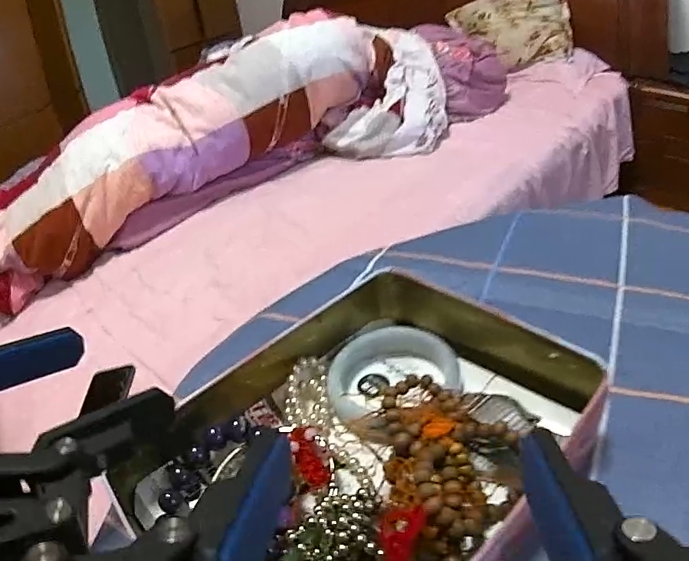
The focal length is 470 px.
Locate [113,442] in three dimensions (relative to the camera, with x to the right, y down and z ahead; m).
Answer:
(-0.071, 0.047, 0.124)

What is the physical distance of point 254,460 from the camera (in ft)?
0.33

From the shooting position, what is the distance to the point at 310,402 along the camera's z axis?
0.24 meters

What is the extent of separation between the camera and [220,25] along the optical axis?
2801 millimetres

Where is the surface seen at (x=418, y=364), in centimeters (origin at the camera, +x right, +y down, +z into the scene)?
(4.2, 4.8, 26.4)

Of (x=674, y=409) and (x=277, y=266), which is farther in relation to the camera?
(x=277, y=266)

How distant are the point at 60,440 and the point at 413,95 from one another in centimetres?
104.8

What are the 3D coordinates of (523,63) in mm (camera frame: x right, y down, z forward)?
(587, -758, 1408)

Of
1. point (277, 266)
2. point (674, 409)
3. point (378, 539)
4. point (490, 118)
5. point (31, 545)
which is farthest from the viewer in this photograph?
point (490, 118)

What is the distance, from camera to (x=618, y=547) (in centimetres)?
6.3

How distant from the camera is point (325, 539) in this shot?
0.17 meters

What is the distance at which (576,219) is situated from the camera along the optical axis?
346 millimetres

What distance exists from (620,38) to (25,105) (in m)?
2.87

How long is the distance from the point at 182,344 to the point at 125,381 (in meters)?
0.09

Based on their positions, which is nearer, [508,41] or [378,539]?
[378,539]

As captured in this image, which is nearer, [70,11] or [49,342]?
[49,342]

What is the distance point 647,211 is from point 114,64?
3653mm

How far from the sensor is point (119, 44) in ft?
9.15

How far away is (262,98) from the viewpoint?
909 millimetres

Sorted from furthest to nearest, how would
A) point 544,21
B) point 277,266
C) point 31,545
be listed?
1. point 544,21
2. point 277,266
3. point 31,545

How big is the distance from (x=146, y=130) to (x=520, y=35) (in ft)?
4.13

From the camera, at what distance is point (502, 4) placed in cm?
146.6

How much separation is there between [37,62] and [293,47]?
2112 mm
